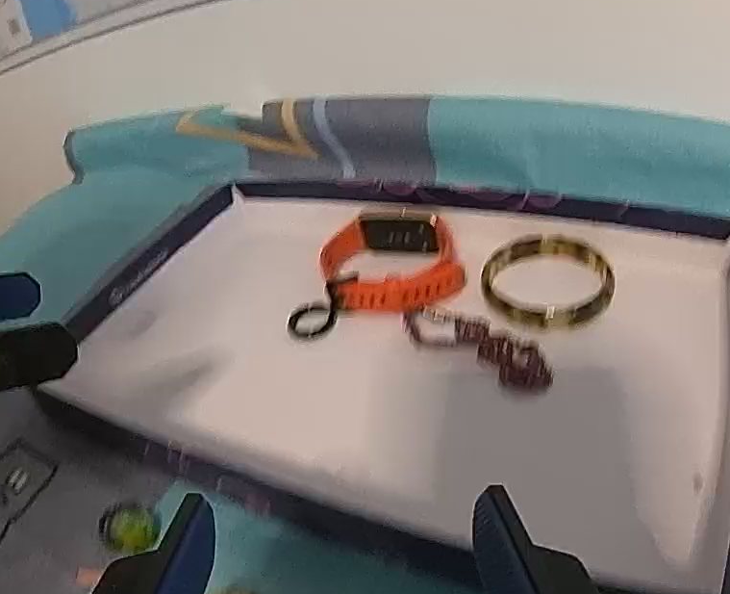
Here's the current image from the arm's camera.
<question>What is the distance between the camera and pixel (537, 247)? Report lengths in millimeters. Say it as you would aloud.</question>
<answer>Two hundred eighty-three millimetres.</answer>
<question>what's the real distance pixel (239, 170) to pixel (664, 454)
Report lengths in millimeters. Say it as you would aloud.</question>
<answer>Four hundred three millimetres.</answer>
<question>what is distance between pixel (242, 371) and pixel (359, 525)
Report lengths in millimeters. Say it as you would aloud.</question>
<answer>One hundred seventeen millimetres.</answer>
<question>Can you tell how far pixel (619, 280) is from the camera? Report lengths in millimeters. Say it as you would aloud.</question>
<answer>Two hundred fifty-seven millimetres.</answer>
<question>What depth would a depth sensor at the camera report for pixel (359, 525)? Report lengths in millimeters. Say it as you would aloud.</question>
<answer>One hundred sixty-three millimetres.</answer>
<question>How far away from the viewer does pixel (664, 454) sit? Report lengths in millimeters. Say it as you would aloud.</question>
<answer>One hundred eighty-two millimetres.</answer>
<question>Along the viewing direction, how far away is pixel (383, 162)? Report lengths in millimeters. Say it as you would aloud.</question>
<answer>Four hundred ten millimetres.</answer>
